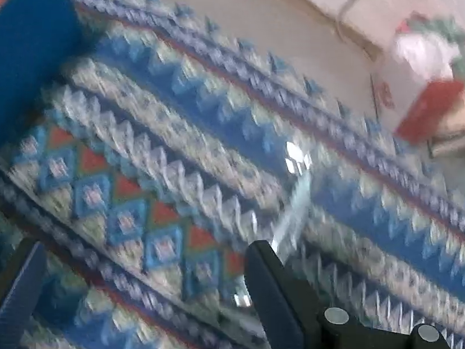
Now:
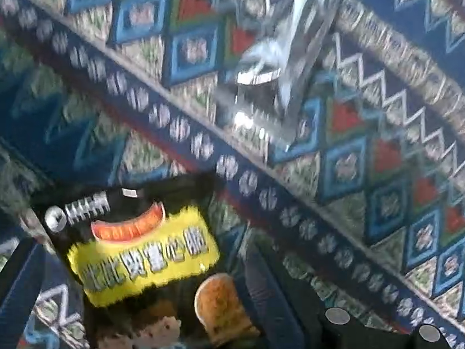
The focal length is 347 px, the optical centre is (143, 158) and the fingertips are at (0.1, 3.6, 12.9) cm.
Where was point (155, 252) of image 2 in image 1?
out of view
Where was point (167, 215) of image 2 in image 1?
out of view
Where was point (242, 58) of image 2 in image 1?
[236, 278]
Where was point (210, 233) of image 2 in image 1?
out of view
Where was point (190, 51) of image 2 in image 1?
[200, 274]
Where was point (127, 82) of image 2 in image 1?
[156, 299]
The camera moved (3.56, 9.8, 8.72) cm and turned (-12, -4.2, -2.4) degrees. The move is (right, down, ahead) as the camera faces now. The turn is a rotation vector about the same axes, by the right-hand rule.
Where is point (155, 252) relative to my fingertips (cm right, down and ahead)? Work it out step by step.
In image 1: out of view, so can't triangulate
Estimated depth ~ 14.3 cm
Right of the camera = (x - centre x) * depth / focal length = (155 - 143) * 14.3 / 347 = 0.5 cm
Down from the camera = (y - centre y) * depth / focal length = (252 - 158) * 14.3 / 347 = 3.9 cm
From the fingertips = (right, down, depth) - fingertips = (0.5, 3.9, 14.3) - (0.1, 3.6, 12.9) = (0.4, 0.3, 1.4) cm
Would closing now pinch that exact spot? maybe
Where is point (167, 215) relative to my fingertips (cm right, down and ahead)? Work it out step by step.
In image 1: out of view, so can't triangulate
Estimated depth ~ 15.1 cm
Right of the camera = (x - centre x) * depth / focal length = (167 - 143) * 15.1 / 347 = 1.0 cm
Down from the camera = (y - centre y) * depth / focal length = (215 - 158) * 15.1 / 347 = 2.5 cm
From the fingertips = (right, down, depth) - fingertips = (1.0, 2.5, 15.1) - (0.1, 3.6, 12.9) = (0.9, -1.1, 2.2) cm
Would closing now pinch that exact spot? no
